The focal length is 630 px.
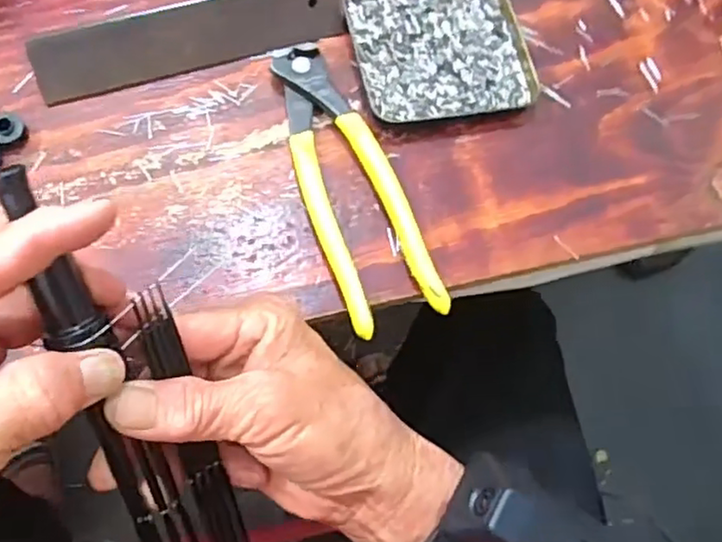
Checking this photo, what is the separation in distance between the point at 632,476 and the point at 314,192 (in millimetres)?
1006

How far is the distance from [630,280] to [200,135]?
96.5cm

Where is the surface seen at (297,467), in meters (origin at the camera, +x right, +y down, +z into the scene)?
(-0.024, 0.072, 0.232)

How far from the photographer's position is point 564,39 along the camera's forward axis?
390mm

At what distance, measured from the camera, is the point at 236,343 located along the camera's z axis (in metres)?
0.25

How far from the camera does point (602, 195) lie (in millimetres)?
361

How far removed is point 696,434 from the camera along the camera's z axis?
1083mm

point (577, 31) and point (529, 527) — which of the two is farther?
point (577, 31)

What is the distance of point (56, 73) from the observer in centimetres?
32.8

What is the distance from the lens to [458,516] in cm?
23.1

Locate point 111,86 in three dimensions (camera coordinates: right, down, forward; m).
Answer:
(-0.142, -0.105, 0.342)

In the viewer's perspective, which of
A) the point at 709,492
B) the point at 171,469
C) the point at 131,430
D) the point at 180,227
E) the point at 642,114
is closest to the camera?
the point at 131,430

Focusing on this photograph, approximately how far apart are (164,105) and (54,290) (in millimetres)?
170

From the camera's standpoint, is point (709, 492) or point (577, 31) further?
point (709, 492)

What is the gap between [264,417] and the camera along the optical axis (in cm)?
22.7

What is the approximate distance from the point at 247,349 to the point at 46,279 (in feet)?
0.28

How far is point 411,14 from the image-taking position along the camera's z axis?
373mm

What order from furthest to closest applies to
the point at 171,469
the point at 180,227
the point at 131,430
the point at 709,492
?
the point at 709,492
the point at 180,227
the point at 171,469
the point at 131,430

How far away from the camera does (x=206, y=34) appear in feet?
1.15

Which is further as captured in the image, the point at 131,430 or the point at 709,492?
the point at 709,492

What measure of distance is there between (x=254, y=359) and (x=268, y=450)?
3.9 centimetres

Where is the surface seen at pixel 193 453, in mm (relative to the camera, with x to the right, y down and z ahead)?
(-69, 75, 253)

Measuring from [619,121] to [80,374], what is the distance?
31.9 cm
